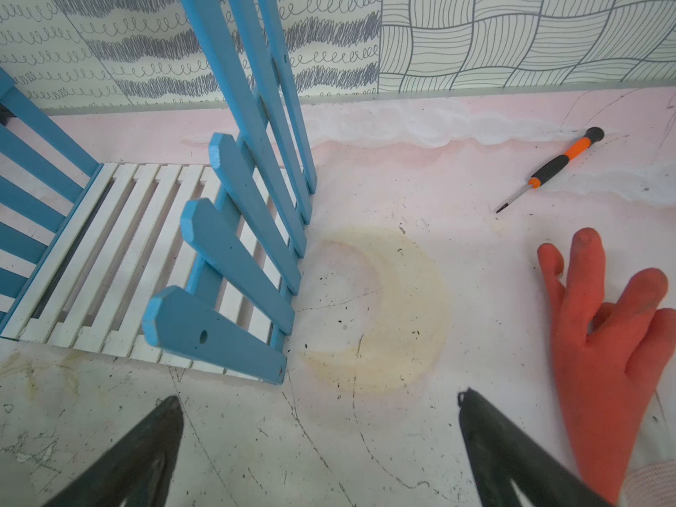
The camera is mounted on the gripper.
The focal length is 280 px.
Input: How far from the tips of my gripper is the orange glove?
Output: approx. 21.9 centimeters
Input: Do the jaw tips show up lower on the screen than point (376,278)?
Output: yes
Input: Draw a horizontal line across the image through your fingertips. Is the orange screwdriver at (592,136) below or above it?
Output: above
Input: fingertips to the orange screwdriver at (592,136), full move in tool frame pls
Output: right by 28.1 centimeters, up by 5.4 centimeters and forward by 24.8 centimeters
